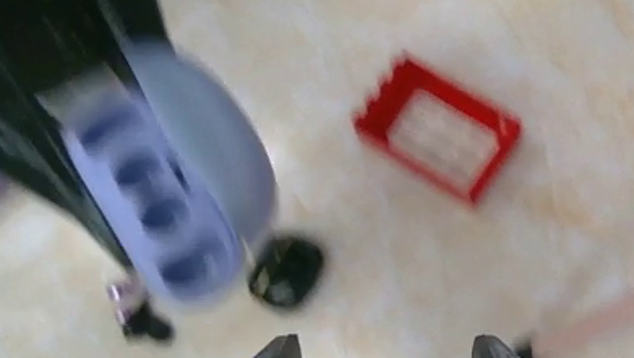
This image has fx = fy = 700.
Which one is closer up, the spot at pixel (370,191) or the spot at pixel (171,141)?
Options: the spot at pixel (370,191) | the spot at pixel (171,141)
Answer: the spot at pixel (171,141)
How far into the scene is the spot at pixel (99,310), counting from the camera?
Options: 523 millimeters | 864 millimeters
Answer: 523 millimeters
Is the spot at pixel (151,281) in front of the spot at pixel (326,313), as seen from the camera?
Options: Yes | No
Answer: Yes
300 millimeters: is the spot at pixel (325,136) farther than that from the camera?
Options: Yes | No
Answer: Yes
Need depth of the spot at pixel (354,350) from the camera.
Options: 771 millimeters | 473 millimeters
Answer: 473 millimeters
